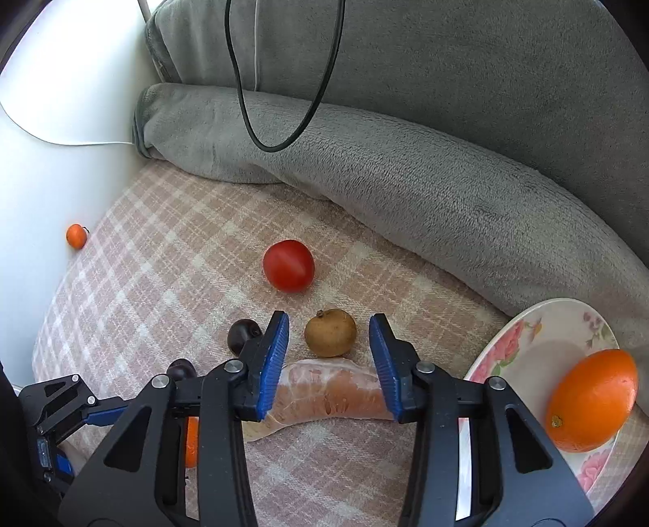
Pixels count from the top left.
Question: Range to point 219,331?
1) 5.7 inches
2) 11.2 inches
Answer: 1)

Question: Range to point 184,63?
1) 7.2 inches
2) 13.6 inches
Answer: 1)

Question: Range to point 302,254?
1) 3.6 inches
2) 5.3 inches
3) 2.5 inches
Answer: 2)

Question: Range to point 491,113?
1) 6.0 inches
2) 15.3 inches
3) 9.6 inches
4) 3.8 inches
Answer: 4)

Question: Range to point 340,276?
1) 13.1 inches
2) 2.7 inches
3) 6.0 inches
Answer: 3)

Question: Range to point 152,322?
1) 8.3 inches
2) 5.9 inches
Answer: 2)

